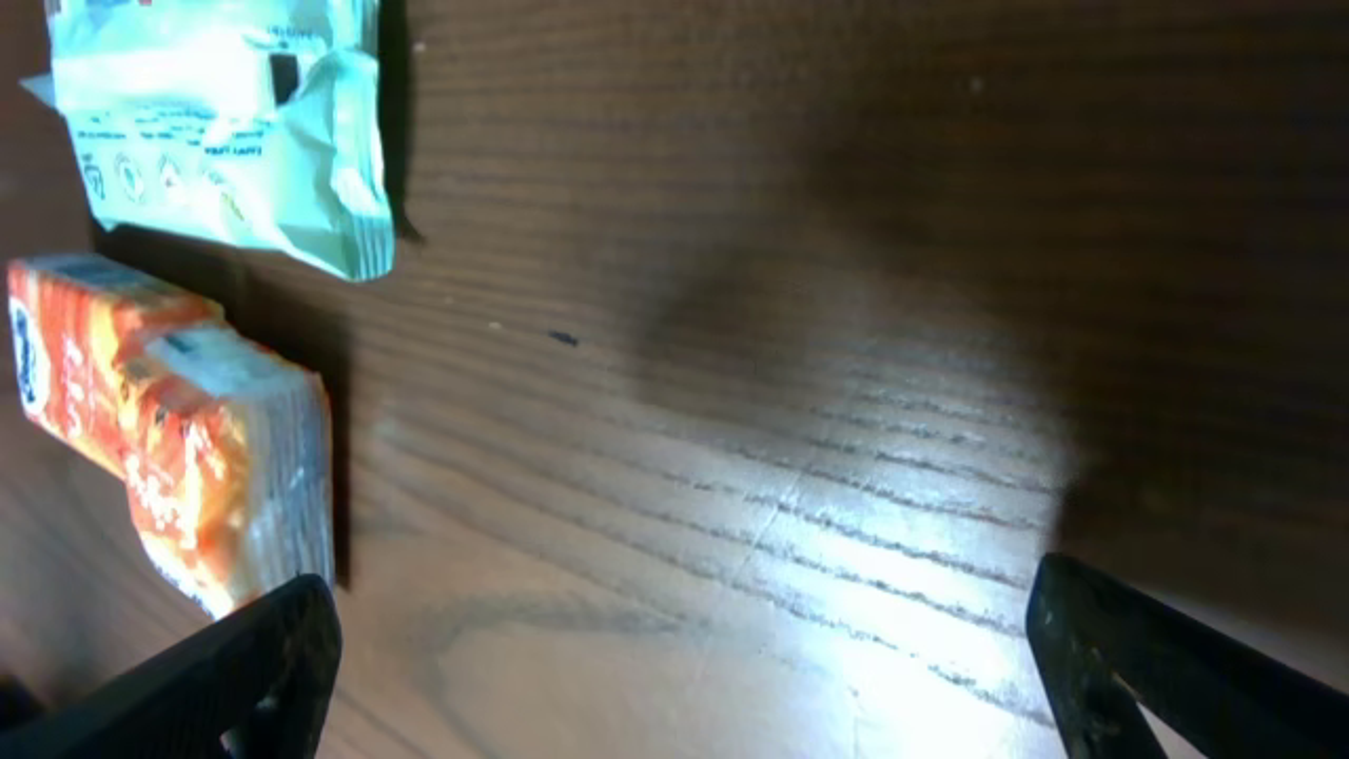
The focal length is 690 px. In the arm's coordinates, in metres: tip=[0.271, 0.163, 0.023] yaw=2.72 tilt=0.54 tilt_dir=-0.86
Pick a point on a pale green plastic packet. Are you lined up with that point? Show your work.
Pale green plastic packet: at (213, 93)
Where the gripper would land: (761, 532)
Offset right in the image ≈ -0.108 m
Offset up in the image ≈ 0.081 m
Image right, in the arm's axes = (cos(yaw), sin(yaw)) = (cos(2.72), sin(2.72)) = (-0.912, 0.409)
Image up, in the arm's axes = (-sin(yaw), cos(yaw)) = (-0.409, -0.912)
Move = offset right * image right + offset up * image up = -0.108 * (-0.912, 0.409) + 0.081 * (-0.409, -0.912) = (0.065, -0.118) m
Target = tip + move = (0.271, 0.163) + (0.065, -0.118) = (0.336, 0.045) m
Distance to move = sqrt(0.065^2 + (-0.118)^2) = 0.135 m
Lined up (within 0.02 m)? 0.135 >= 0.02, so no
